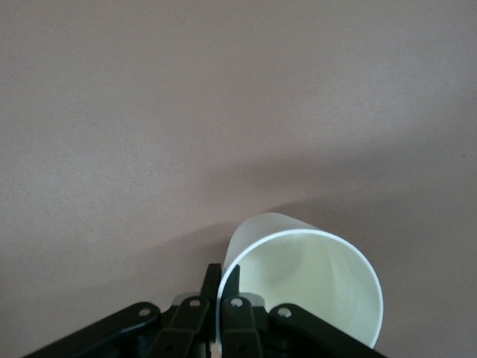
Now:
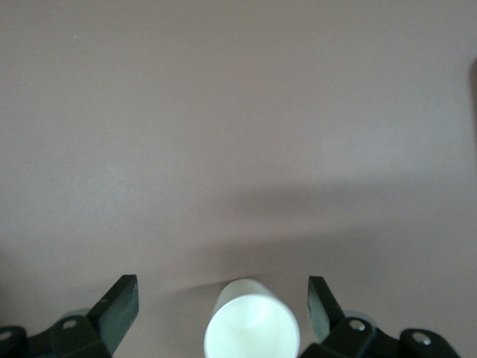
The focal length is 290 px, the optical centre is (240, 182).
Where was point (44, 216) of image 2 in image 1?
out of view
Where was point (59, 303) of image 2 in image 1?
[13, 268]
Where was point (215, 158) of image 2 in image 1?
[183, 65]
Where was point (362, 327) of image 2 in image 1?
on the gripper
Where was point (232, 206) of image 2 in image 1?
[214, 124]
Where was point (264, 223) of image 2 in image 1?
[256, 142]
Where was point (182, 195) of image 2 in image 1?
[147, 117]
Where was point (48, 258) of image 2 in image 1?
out of view
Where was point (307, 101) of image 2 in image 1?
out of view
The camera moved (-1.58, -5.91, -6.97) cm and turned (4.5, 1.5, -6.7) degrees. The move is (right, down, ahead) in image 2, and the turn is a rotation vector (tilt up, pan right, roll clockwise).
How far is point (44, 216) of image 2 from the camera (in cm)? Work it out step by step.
In image 1: out of view, so can't triangulate
Depth ≈ 30.2 cm
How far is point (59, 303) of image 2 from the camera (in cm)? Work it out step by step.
In image 1: (13, 268)
Lens distortion: small
Without the rotation = (13, 268) rotated by (-4.5, -1.5, 6.7) degrees = (-15, 266)
Shift in x = -15 - 59 = -74 px
Pixels from centre = -15 - 240 = -255 px
Depth = (focal length · move right - pixels from centre · move ahead) / shift = (290 · (-1.58) - (-255) · (-6.97)) / (-74) = (-458.2 - 1777.35) / (-74) = -2235.55 / (-74) = 30.2 cm
